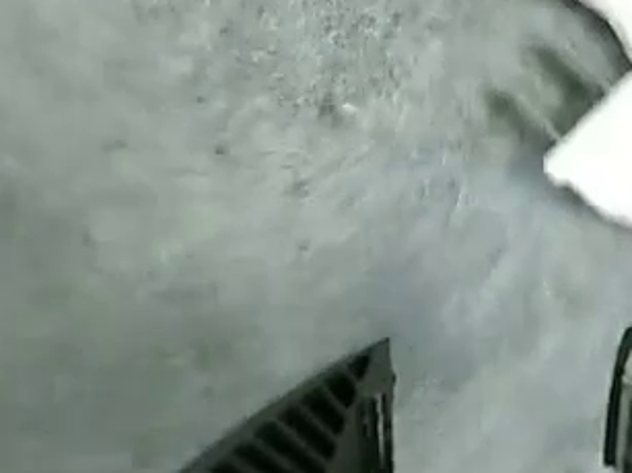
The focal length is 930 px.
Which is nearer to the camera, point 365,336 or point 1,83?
point 365,336

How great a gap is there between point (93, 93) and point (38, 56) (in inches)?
0.68

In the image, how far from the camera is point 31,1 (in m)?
0.225

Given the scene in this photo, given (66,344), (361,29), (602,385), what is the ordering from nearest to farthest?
(602,385), (361,29), (66,344)

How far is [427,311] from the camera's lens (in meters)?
0.186

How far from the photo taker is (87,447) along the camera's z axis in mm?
218

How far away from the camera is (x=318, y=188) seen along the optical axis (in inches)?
7.72

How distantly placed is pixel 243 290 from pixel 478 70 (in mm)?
68

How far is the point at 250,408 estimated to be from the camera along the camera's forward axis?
20.2cm

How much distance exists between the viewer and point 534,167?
0.177 metres

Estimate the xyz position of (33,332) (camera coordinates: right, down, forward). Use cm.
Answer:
(-6.4, 2.2, 22.4)

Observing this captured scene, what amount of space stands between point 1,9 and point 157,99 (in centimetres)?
4.7

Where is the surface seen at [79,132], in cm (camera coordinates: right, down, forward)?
(-5.3, -2.3, 22.0)

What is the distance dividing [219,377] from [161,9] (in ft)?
0.268

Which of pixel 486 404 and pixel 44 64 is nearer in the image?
pixel 486 404

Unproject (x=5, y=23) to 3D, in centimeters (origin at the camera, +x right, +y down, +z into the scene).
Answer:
(-7.1, -4.9, 22.8)

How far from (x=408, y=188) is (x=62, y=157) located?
0.083 metres

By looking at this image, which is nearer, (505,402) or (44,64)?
(505,402)

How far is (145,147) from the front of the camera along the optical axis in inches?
8.38

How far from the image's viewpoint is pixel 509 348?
0.587 feet

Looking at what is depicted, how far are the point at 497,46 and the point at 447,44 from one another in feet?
0.033

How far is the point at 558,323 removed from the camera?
0.175 m

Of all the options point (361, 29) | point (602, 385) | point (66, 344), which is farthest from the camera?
point (66, 344)
